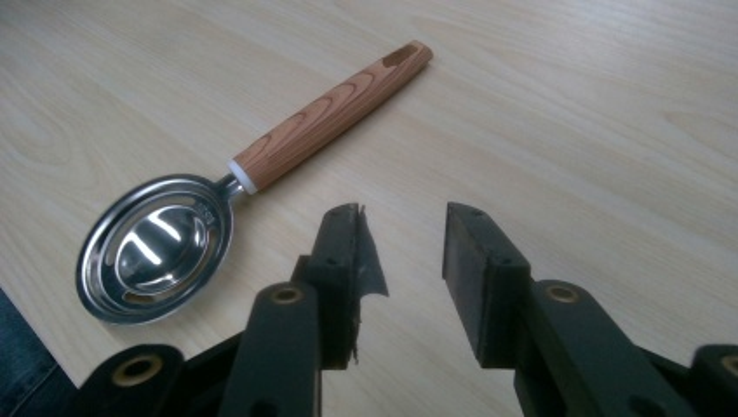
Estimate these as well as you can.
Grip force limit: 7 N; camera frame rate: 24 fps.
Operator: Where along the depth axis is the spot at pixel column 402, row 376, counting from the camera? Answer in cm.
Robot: 14.6 centimeters
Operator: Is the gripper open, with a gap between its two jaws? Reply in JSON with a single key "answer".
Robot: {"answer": "yes"}
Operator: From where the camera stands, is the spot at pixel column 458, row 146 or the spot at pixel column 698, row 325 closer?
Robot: the spot at pixel column 698, row 325
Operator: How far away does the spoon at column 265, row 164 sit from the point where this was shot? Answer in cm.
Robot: 17.3 centimeters
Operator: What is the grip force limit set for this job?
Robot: 7 N
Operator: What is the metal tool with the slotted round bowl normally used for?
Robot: Separating egg yolks from whites
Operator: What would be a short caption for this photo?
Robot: Kitchen utensil lying before a gripper
